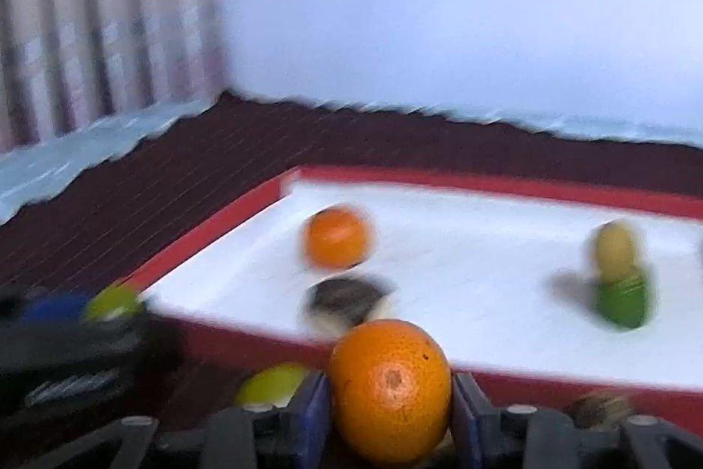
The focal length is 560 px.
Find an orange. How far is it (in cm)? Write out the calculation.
Pixel: (389, 372)
Edges: (381, 321), (402, 464)
Size in pixels = √((402 − 381)² + (464 − 321)²) = 145 px
Actual size ≈ 3.7 cm
Depth = focal length × actual size / size in pixels = 560 × 3.7 / 145 = 14.3 cm
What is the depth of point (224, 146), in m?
0.620
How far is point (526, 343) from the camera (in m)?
0.264
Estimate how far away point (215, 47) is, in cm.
127.2
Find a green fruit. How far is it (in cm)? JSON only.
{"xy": [624, 298], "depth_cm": 25.4}
